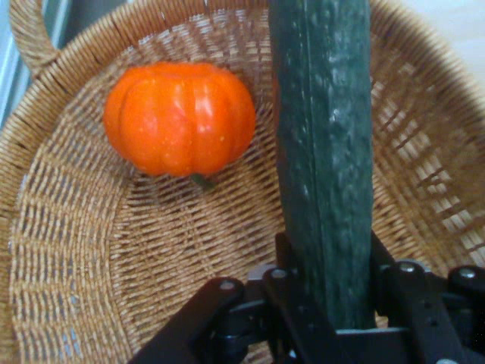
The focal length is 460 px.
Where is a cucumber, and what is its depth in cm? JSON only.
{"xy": [324, 152], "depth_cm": 14.5}
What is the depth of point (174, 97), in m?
0.23
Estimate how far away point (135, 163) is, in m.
0.24
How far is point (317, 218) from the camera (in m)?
0.15
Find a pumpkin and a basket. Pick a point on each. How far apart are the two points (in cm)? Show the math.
Pumpkin: at (179, 118), depth ~ 22.8 cm
Basket: at (68, 250), depth ~ 28.1 cm
Gap across the image ~ 10.5 cm
Depth gap = 28.1 - 22.8 = 5.3 cm
Distance = sqrt(gap across the image**2 + depth gap**2) = sqrt(10.5**2 + 5.3**2) = 11.8 cm
